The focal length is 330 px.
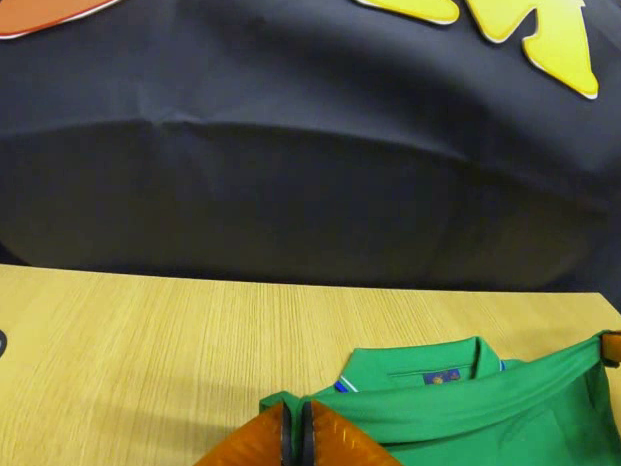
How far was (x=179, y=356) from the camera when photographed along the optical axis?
212 millimetres

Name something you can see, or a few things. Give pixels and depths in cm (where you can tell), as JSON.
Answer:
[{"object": "small label", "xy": [441, 377]}, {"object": "green shirt", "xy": [514, 434], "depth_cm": 17.0}, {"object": "desk", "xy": [115, 362], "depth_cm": 19.0}]

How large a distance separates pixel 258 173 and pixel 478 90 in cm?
22.9

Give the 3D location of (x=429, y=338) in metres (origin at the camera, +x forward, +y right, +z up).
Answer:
(0.280, 0.118, -0.113)

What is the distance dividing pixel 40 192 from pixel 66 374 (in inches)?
8.01

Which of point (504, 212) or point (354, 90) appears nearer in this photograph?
point (354, 90)

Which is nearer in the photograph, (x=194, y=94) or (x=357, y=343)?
(x=194, y=94)

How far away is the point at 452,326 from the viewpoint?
0.302m

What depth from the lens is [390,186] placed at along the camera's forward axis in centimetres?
29.4

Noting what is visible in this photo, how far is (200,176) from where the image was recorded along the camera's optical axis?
0.869ft

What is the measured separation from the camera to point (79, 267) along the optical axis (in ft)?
0.943

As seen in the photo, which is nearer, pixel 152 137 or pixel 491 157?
pixel 152 137

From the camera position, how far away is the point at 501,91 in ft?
0.821

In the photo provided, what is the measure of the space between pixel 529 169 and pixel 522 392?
0.870ft

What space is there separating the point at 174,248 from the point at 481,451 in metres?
0.341

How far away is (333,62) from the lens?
0.757 feet

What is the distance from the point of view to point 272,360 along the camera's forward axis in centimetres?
22.7

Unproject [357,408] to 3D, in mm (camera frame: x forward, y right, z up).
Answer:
(164, 30, -118)
